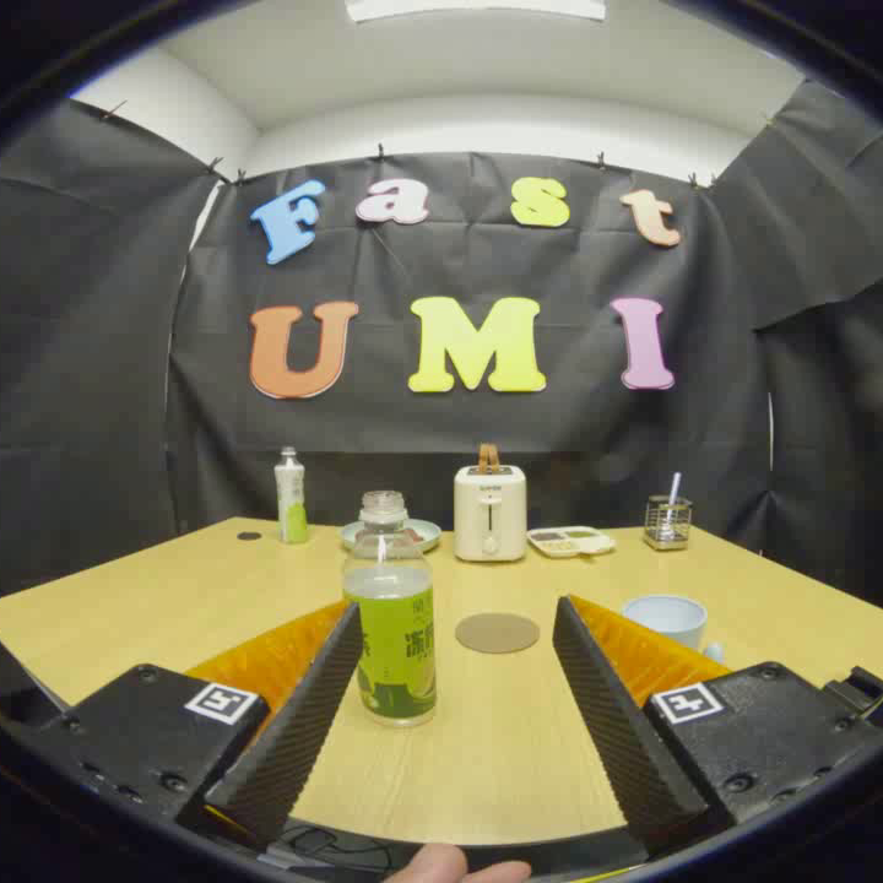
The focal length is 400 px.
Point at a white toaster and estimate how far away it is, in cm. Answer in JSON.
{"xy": [487, 492], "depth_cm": 65.2}
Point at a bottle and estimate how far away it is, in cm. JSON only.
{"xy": [384, 568], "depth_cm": 22.7}
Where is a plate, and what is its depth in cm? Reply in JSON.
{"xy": [428, 531], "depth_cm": 80.4}
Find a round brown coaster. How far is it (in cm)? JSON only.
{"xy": [493, 633], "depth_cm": 38.2}
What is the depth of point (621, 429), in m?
0.915
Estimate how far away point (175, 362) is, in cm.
85.2
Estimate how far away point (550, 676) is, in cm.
29.4
